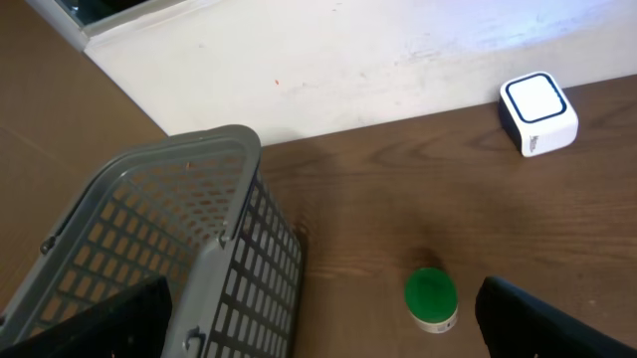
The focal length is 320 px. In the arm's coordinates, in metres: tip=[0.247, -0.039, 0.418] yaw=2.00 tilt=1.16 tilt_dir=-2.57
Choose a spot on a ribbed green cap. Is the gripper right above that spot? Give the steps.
Ribbed green cap: at (430, 288)
Going straight down, the gripper lands: below the image
Offset right in the image ~ 0.037 m
Offset up in the image ~ 0.119 m
Image right, in the arm's axes = (cos(yaw), sin(yaw)) = (cos(2.00), sin(2.00)) = (-0.416, 0.909)
Image up, in the arm's axes = (-sin(yaw), cos(yaw)) = (-0.909, -0.416)
Move = offset right * image right + offset up * image up = 0.037 * (-0.416, 0.909) + 0.119 * (-0.909, -0.416) = (-0.124, -0.016) m
Goal = tip + move = (0.247, -0.039) + (-0.124, -0.016) = (0.123, -0.055) m
Distance to move = sqrt((-0.124)**2 + (-0.016)**2) = 0.125 m
Lined up (within 0.02 m)? 0.125 >= 0.02, so no
